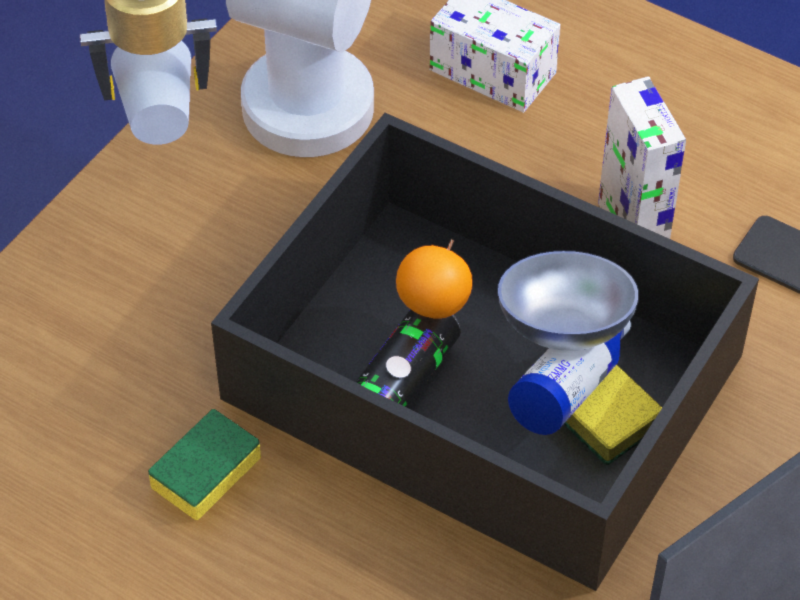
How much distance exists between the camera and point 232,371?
1889 millimetres

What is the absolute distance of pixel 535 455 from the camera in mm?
1898

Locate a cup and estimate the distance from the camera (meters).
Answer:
(155, 92), 1.726 meters

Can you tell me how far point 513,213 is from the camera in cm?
198.7

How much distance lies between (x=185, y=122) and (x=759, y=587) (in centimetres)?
62.6

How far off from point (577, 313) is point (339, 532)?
0.296 meters

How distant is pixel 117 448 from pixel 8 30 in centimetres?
156.5

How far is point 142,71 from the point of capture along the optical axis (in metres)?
1.738

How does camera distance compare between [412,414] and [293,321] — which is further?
[293,321]

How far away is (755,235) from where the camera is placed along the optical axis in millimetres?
2052

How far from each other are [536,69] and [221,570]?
0.647 meters

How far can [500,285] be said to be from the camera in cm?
186.3

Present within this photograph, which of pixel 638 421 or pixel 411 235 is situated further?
pixel 411 235

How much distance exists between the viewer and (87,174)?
2.113 metres

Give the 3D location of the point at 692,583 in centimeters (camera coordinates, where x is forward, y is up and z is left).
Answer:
(137.0, -18.9, -19.5)

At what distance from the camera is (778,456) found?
6.237 ft

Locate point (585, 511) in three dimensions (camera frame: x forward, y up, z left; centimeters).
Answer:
(172.8, -17.8, -15.6)

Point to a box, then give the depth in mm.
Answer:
(495, 49), 2119 mm
